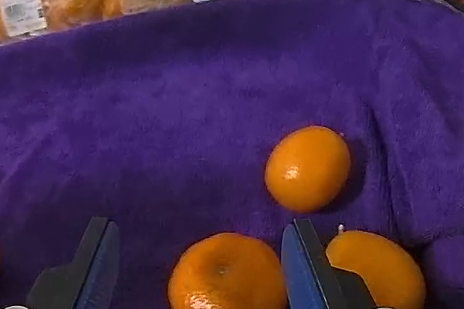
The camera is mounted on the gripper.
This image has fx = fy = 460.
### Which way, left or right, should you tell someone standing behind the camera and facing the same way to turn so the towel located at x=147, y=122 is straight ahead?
left

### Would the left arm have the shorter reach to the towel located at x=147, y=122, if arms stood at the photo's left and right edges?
yes

